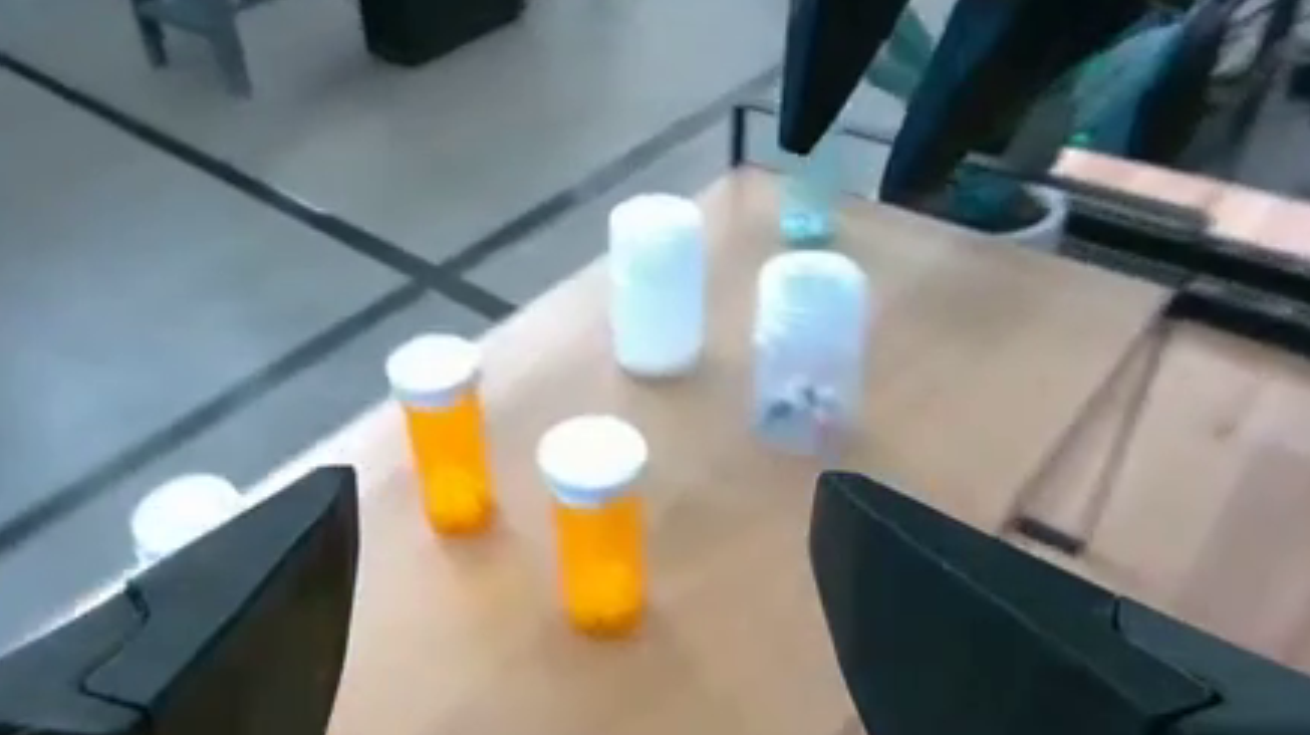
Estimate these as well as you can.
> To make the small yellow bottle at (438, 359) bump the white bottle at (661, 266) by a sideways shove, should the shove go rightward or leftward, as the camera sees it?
rightward
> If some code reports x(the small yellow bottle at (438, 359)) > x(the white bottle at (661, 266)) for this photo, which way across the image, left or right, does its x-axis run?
left
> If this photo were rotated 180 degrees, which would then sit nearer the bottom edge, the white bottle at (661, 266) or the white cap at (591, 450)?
the white bottle
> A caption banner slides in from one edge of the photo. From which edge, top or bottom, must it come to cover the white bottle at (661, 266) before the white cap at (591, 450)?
top
